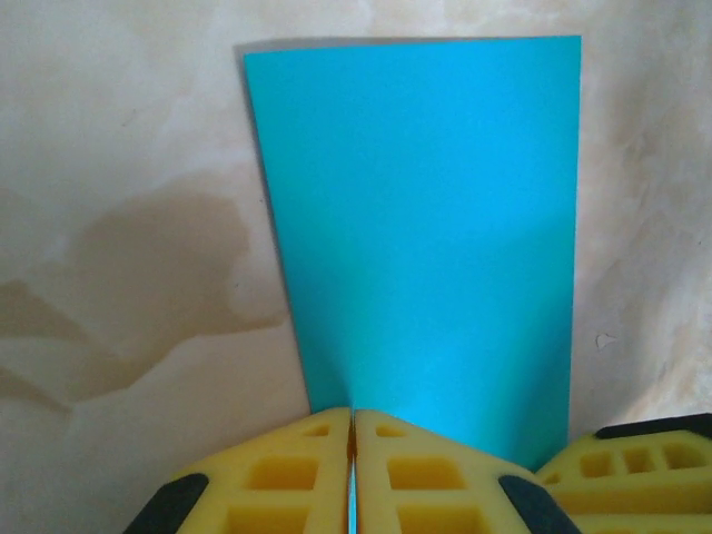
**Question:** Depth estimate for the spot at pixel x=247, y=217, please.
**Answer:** I'd say 0.072m.

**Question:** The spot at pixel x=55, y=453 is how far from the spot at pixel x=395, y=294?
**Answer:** That's roughly 0.065m.

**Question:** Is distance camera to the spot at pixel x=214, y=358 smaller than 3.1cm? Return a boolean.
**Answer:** false

